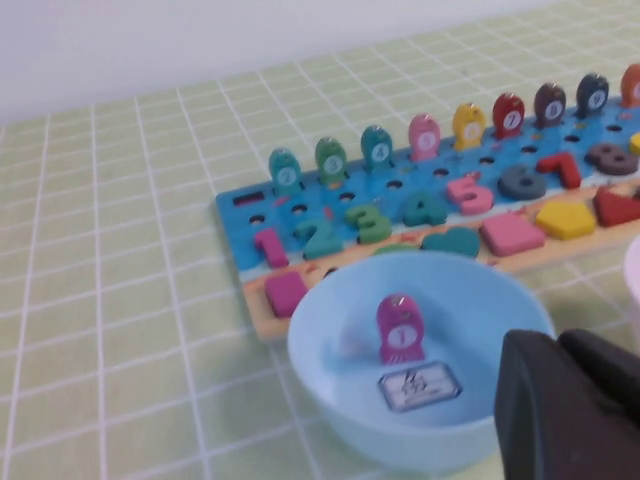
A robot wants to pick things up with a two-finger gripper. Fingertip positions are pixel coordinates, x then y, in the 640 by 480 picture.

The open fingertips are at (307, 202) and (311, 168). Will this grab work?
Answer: No

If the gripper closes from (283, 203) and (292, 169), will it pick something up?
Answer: Yes

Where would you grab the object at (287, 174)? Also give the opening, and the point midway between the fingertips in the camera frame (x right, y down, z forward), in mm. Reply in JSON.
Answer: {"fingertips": [[265, 188], [309, 181]], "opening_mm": 35, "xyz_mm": [-27, -48, 472]}

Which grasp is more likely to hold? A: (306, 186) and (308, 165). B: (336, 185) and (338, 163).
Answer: B

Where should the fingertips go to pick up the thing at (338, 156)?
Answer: [[316, 167], [353, 177]]

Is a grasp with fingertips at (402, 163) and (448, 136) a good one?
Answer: No

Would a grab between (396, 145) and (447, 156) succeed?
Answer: Yes

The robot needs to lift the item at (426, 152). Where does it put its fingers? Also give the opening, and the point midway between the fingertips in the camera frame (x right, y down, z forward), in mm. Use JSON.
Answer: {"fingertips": [[399, 152], [449, 147]], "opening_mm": 40, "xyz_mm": [83, -78, 493]}

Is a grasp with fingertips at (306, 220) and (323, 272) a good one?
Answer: Yes

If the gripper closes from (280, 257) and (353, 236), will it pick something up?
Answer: No

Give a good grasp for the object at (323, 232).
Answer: [[300, 215], [340, 277]]

